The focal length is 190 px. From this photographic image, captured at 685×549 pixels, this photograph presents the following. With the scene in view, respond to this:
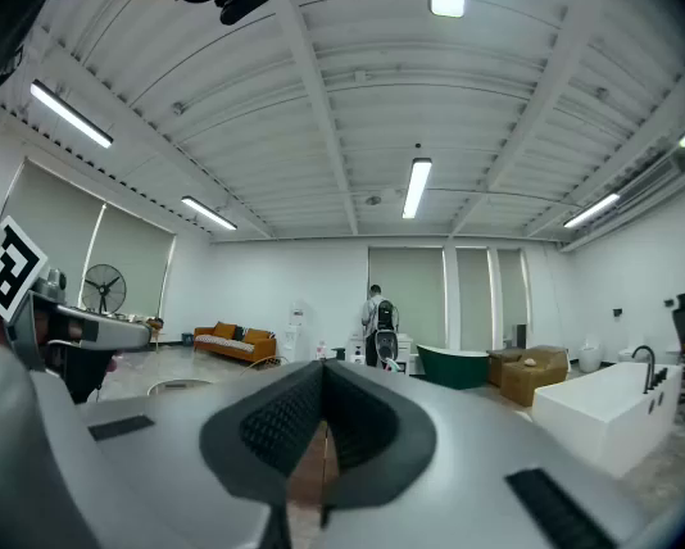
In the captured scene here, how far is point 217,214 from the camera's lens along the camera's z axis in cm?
271.6

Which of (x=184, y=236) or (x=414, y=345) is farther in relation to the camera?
(x=184, y=236)

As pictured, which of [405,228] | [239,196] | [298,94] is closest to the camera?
[298,94]

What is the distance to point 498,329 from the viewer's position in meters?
3.19

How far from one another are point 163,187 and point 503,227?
6407mm

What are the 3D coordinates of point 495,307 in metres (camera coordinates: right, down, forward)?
(3.017, 0.652, 3.300)

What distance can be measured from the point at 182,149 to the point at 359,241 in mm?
3401

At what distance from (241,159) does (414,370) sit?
4166mm

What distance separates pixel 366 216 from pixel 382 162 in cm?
138.4

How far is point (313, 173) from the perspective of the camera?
2.38 metres

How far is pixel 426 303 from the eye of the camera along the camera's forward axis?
3.62m

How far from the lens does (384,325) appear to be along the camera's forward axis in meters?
2.61

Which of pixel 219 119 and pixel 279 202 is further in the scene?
pixel 279 202

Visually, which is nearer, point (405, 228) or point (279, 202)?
point (279, 202)

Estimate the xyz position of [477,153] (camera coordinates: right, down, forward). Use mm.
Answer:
(1558, -1356, 1759)

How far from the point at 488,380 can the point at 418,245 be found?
2.77m

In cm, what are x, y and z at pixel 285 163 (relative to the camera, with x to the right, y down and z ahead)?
(-70.2, -139.4, 216.7)

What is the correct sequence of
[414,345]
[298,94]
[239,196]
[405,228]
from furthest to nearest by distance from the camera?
[405,228]
[414,345]
[239,196]
[298,94]

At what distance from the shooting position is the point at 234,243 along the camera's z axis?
449.5cm

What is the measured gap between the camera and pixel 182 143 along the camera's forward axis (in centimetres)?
160.3

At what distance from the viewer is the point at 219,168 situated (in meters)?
2.16

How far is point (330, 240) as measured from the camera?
412.1 cm

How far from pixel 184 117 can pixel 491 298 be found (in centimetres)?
545.2
